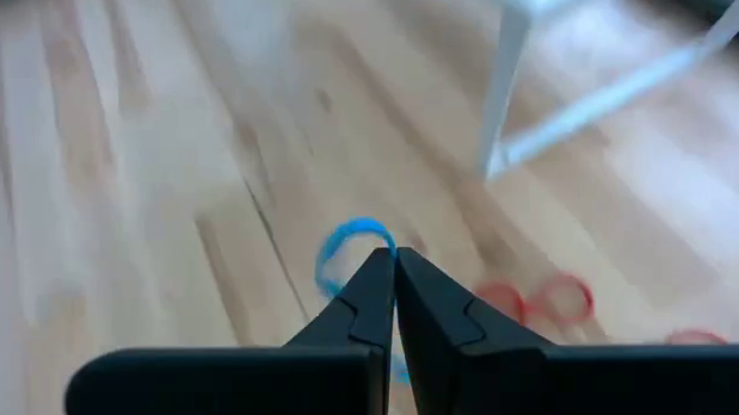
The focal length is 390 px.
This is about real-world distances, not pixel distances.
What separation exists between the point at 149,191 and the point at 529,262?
277 millimetres

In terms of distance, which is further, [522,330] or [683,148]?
[683,148]

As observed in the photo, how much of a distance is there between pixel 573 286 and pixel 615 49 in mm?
195

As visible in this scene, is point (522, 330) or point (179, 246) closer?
point (522, 330)

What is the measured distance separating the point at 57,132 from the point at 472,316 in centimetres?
40.7

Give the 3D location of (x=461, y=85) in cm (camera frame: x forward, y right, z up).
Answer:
(30.2, 7.2, 9.5)

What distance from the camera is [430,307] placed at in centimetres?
7.4

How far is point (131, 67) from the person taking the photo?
362mm

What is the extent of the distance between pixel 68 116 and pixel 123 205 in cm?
12.8

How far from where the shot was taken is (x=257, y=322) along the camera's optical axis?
24.1 centimetres

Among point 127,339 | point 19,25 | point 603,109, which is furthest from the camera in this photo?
point 19,25

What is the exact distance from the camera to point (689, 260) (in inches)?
8.90

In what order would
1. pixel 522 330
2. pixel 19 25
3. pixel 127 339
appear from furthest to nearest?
pixel 19 25 > pixel 127 339 > pixel 522 330

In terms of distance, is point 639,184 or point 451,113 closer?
point 639,184

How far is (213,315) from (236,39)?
9.97 inches

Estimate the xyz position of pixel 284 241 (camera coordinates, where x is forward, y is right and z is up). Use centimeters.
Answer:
(26.3, -5.7, -2.3)

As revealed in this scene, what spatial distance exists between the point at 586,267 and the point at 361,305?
0.680 ft

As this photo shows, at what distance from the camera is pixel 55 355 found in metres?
0.248

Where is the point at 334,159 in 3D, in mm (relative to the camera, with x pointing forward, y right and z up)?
(287, -26, 36)

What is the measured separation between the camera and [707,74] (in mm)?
278

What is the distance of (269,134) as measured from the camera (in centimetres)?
30.5

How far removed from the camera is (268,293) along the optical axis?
0.249 m

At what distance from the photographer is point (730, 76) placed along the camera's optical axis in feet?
0.901
